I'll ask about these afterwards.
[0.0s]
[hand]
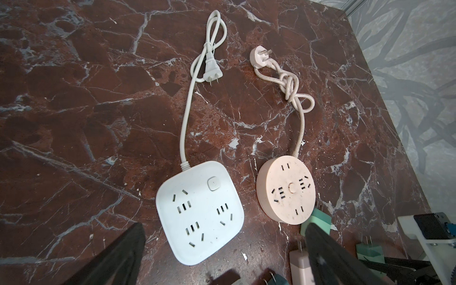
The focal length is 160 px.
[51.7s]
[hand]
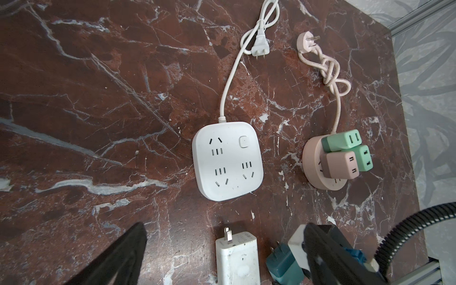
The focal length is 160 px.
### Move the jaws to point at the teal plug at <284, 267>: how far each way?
8.1 centimetres to the right, 15.8 centimetres down

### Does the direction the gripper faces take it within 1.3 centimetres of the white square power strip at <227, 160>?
no

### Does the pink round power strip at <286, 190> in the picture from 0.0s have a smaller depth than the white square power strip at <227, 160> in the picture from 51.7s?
no

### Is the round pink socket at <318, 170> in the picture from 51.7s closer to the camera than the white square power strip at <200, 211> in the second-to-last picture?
no

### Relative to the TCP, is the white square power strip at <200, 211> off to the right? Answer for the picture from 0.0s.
no

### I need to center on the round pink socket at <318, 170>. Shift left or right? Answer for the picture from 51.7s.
right

